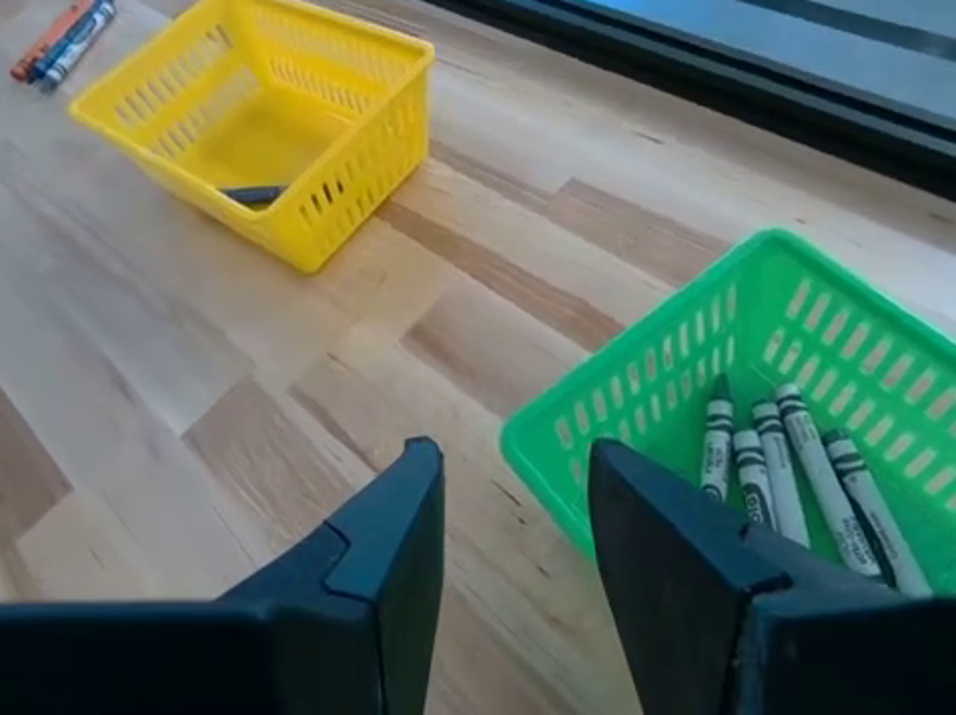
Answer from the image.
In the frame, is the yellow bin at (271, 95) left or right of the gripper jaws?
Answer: left
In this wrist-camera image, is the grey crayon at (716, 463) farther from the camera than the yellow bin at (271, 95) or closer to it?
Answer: closer
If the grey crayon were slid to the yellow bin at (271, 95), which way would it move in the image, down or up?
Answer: up
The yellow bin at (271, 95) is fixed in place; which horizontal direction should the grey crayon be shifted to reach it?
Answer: left
